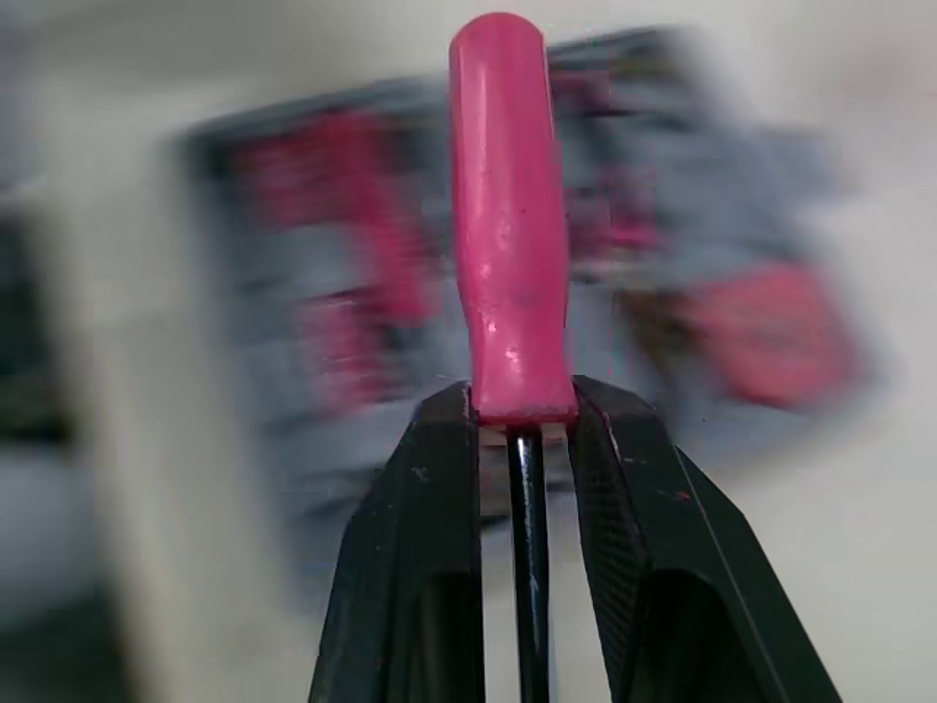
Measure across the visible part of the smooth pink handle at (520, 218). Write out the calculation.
True size ≈ 1.9 cm
Opposite edges: (455, 222), (564, 216)
Size in pixels = √((564 - 455)² + (222 - 216)²) = 109 px
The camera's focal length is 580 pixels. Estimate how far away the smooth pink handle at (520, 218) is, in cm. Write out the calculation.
Distance from the camera = focal length × true size / size in pixels = 580 × 1.9 / 109 = 10.1 cm
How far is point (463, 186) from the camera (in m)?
0.102
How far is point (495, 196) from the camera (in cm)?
9.8
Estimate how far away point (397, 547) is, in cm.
6.1
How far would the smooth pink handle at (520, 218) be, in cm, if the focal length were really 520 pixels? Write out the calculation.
Distance from the camera = focal length × true size / size in pixels = 520 × 1.9 / 109 = 9.1 cm
